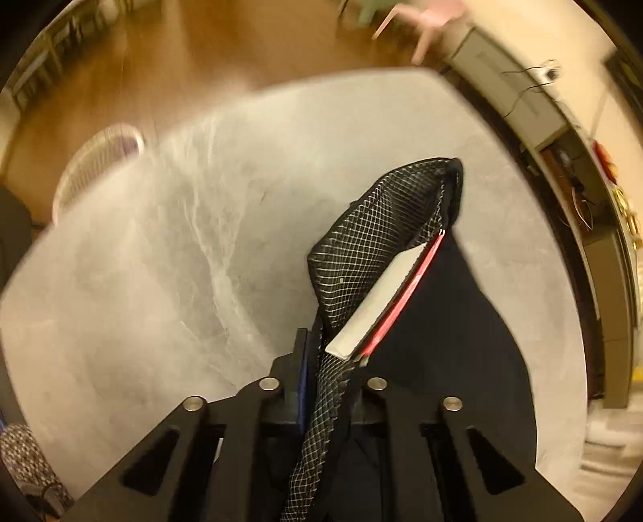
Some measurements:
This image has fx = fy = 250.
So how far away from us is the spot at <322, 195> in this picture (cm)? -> 14.9 centimetres
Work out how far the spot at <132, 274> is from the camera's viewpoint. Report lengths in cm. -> 12.2 centimetres
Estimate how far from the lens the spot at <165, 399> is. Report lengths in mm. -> 110 millimetres
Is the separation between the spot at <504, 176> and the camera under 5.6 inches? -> no
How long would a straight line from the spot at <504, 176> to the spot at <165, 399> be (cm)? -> 33.6 centimetres
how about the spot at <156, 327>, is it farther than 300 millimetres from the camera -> no
